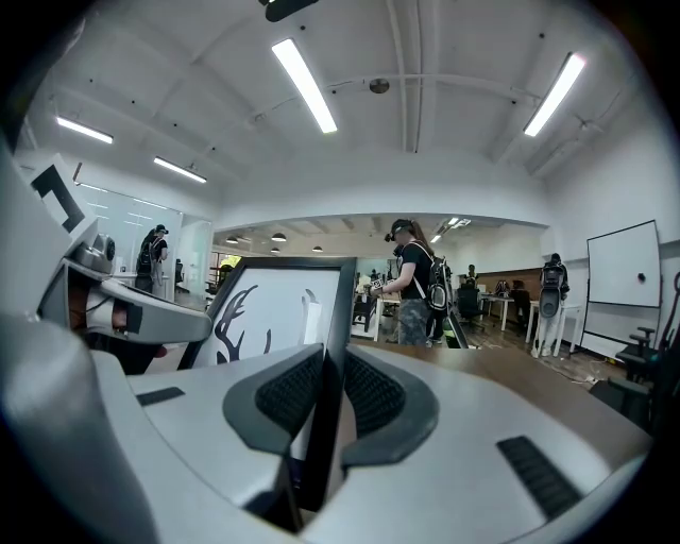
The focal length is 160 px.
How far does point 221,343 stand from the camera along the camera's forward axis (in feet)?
0.41

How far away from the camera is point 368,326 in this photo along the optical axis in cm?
255.6

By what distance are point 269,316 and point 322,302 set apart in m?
0.05

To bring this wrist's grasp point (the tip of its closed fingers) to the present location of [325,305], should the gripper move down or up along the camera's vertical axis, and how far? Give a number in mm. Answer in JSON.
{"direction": "up", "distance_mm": 21}

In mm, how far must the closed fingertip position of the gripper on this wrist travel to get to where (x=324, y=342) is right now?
13

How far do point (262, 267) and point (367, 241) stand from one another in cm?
474.2

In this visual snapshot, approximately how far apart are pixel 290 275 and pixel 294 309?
3.6 cm

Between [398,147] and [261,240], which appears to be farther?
[261,240]

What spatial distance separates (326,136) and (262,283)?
3.44m

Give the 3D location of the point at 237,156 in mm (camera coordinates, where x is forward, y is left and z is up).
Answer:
(2865, 2256, 2524)

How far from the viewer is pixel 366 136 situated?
2428 mm

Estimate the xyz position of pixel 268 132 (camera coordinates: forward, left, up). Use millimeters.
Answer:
(2359, 1296, 2564)

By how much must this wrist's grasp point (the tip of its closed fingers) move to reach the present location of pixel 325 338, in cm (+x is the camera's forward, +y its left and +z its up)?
(1.4, 0.2, -0.3)

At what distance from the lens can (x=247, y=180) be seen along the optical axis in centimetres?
359.1

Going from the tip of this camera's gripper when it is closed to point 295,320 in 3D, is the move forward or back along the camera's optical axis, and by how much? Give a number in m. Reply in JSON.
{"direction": "forward", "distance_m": 0.025}

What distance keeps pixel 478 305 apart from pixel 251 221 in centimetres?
575.5

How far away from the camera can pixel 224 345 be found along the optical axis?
0.12m

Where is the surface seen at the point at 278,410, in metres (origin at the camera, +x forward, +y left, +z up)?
(0.059, 0.028, -0.068)

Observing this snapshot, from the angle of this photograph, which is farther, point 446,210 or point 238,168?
point 238,168

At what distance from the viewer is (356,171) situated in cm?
270.4

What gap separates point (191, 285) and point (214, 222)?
200.2 centimetres

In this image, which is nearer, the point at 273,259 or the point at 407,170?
the point at 273,259

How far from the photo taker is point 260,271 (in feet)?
0.54

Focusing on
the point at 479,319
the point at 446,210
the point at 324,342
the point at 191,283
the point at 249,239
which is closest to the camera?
the point at 324,342

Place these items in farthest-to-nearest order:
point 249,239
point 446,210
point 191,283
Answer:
point 249,239, point 191,283, point 446,210

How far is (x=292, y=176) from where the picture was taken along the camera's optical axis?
312.6 cm

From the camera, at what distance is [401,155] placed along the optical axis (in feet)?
8.05
